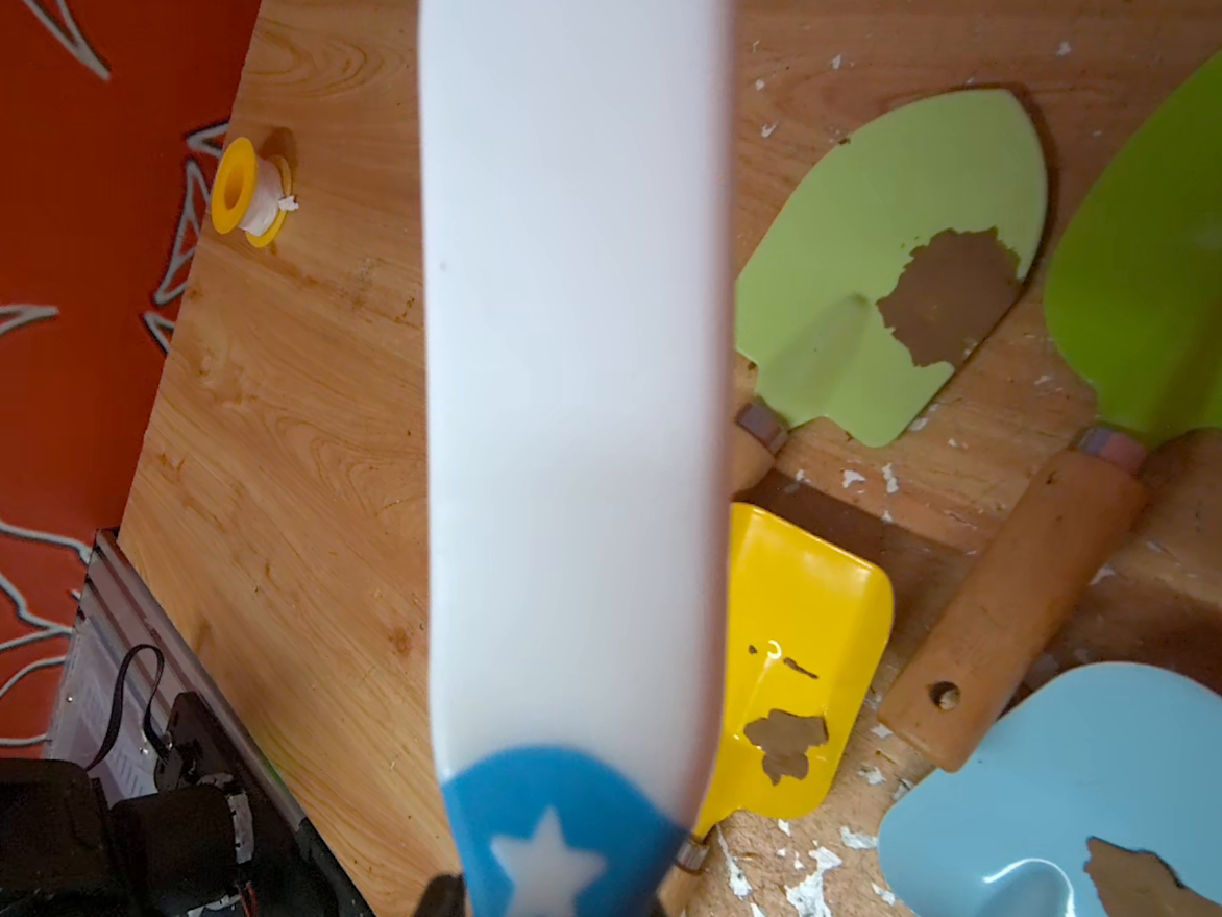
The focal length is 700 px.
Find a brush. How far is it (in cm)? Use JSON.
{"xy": [568, 337], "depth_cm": 6.2}
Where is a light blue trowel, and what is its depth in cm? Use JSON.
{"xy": [1079, 824], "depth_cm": 17.6}
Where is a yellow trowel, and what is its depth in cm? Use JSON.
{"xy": [795, 650], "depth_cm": 22.4}
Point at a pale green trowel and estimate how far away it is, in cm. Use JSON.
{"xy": [894, 282], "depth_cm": 22.1}
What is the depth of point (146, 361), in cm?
59.2
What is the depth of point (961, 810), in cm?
19.1
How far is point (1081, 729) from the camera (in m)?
0.169
